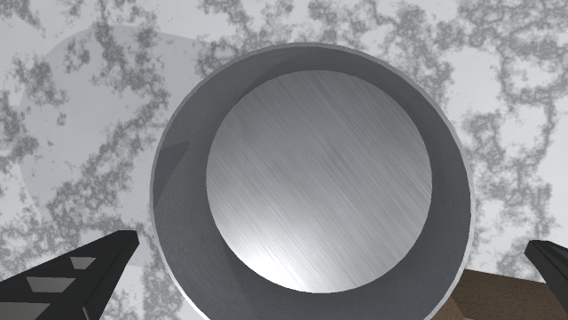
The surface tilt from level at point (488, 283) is 90 deg.
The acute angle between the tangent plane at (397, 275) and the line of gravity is 1 deg.
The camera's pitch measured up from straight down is 13 deg.
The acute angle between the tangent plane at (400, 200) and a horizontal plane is 0 deg.
